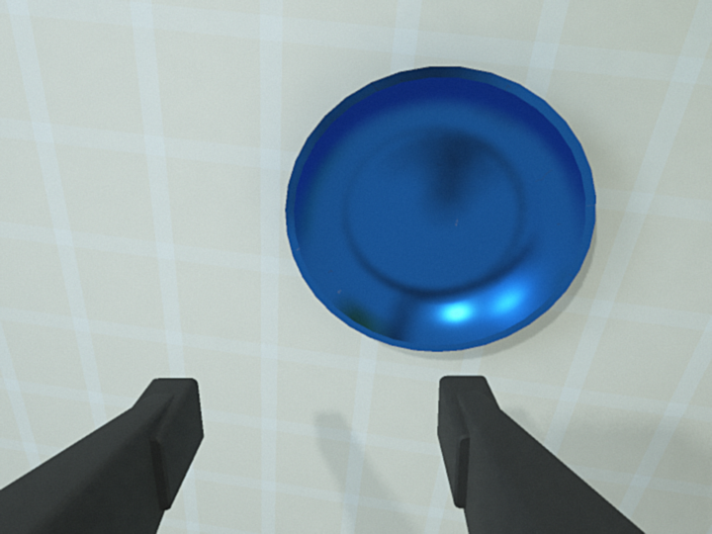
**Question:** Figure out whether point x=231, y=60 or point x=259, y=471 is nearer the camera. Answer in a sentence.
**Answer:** Point x=259, y=471 and point x=231, y=60 differ in depth, and the closer of them is point x=231, y=60.

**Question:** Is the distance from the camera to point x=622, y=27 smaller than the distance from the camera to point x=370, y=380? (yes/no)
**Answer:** Yes

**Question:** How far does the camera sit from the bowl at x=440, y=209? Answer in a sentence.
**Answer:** Measured from the camera, the bowl at x=440, y=209 is 17.9cm away.

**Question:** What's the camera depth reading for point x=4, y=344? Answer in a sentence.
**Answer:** Point x=4, y=344 lies at roughly 23.8cm from the camera.

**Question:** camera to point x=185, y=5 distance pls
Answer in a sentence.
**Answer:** The camera is separated from point x=185, y=5 by 16.3cm.

